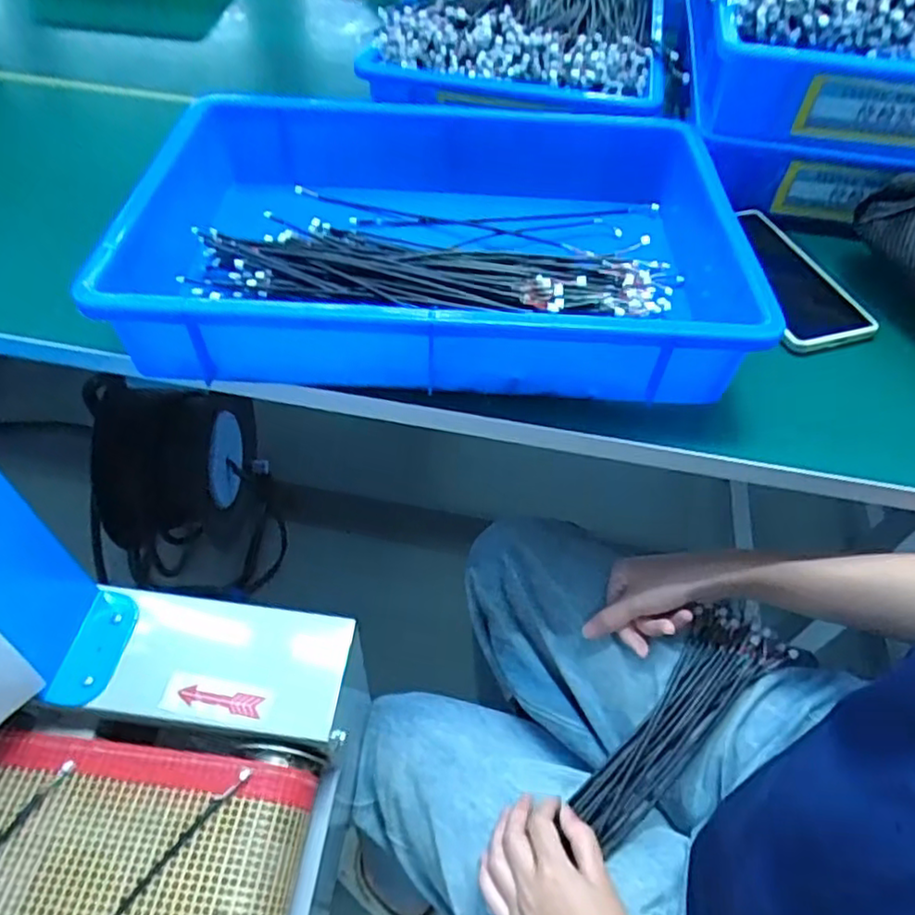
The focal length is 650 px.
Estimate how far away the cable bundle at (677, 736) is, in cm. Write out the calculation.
Opposite edges: (760, 620), (574, 813)
Real size ≈ 20.6 cm
Size in pixels = √((760 - 574)² + (813 - 620)²) = 268 px
Depth = focal length × real size / size in pixels = 650 × 20.6 / 268 = 50.0 cm
